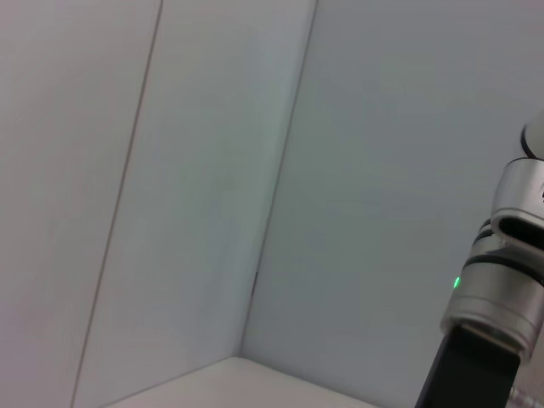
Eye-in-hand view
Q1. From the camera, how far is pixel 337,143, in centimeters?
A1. 81.5 centimeters

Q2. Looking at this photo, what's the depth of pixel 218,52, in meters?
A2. 0.615 meters

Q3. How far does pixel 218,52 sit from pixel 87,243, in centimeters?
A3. 27.7 centimeters

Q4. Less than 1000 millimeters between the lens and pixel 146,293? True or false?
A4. True

